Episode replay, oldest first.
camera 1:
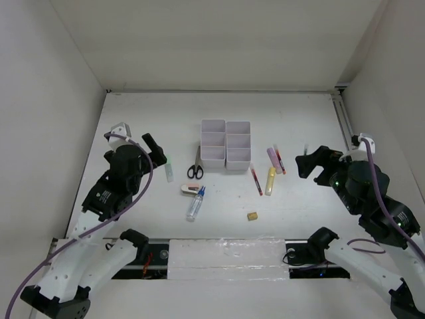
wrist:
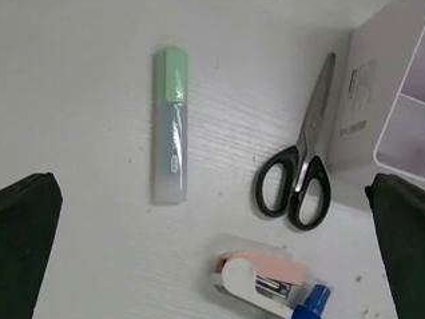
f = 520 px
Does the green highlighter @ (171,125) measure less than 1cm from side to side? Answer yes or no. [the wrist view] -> no
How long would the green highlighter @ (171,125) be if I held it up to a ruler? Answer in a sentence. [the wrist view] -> In real life, the green highlighter @ (171,125) is about 11.9cm long.
